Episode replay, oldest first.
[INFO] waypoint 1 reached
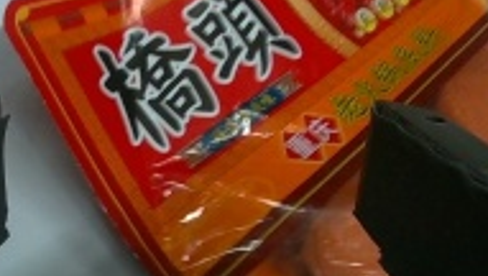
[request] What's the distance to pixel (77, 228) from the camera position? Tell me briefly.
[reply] 13.4 cm from the camera.
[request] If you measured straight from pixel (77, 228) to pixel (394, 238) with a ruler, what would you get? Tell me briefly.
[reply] roughly 7.4 cm
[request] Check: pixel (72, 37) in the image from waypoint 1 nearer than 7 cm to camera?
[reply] No
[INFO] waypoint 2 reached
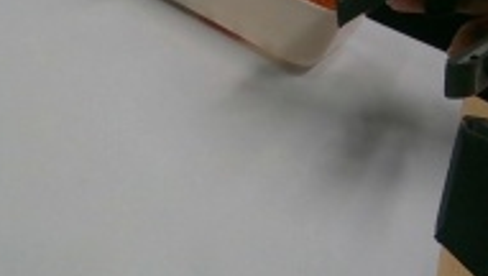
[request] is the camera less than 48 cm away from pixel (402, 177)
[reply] Yes
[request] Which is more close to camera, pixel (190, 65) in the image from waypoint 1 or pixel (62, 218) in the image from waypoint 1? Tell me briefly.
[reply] Pixel (62, 218) in the image from waypoint 1, it seems.
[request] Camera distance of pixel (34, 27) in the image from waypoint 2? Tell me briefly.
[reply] Maybe 33.3 cm.
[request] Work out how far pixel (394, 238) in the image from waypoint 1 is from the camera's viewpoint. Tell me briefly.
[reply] That's 9.8 cm.
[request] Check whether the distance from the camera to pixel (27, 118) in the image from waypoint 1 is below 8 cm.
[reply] No
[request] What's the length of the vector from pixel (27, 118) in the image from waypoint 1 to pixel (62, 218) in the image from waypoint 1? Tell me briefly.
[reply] Just about 2.9 cm.
